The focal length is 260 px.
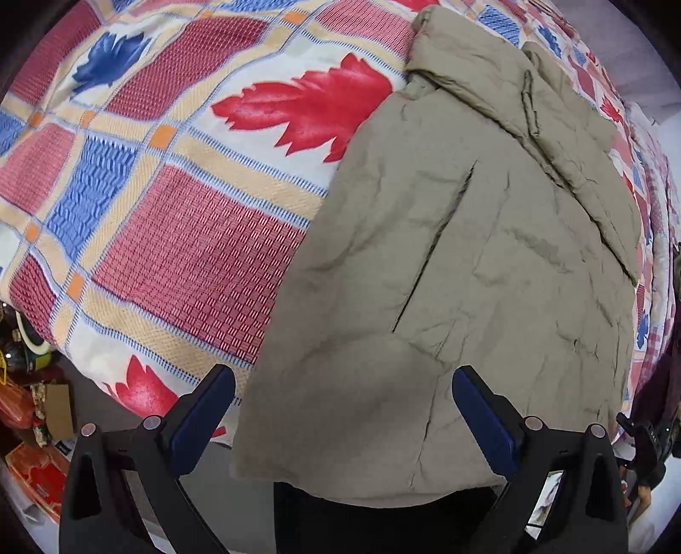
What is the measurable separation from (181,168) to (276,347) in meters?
0.130

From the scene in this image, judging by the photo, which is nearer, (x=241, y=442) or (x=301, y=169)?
(x=241, y=442)

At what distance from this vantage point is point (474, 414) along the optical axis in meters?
0.081

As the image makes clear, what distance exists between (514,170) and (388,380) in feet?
0.659

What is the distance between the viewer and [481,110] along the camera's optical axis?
167 mm

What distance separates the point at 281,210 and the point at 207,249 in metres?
0.053

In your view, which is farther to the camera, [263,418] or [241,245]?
[241,245]

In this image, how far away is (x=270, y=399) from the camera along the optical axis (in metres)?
0.120

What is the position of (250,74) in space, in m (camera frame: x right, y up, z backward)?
(-0.072, 0.168, -0.143)

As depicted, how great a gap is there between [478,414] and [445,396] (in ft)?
0.229

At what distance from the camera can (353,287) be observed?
0.443 ft

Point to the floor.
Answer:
(95, 405)

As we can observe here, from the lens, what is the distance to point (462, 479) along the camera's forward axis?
0.137 m

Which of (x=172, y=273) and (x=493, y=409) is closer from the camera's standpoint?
(x=493, y=409)

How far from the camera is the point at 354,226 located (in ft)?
0.449

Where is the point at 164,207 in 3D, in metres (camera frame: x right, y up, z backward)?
(-0.114, 0.054, -0.134)

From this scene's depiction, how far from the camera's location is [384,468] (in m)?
0.124

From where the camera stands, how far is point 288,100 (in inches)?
5.97
